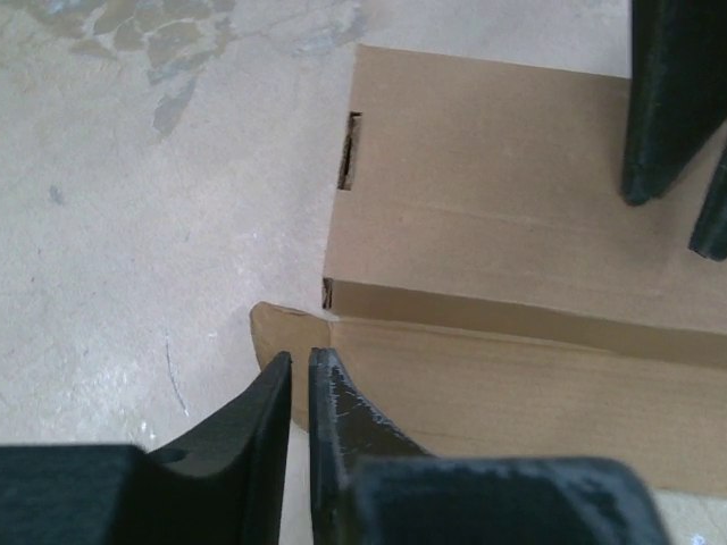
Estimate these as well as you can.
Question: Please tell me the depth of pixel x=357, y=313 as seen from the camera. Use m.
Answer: Estimated at 0.191 metres.

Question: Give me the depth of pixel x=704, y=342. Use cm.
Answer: The camera is 16.8 centimetres from pixel x=704, y=342.

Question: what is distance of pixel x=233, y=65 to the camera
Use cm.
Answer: Roughly 23.2 centimetres.

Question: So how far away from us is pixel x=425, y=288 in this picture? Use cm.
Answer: Maybe 15.3 centimetres.

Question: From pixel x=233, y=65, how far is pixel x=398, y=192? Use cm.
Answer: Roughly 12.6 centimetres.

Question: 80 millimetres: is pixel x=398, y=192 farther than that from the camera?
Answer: yes

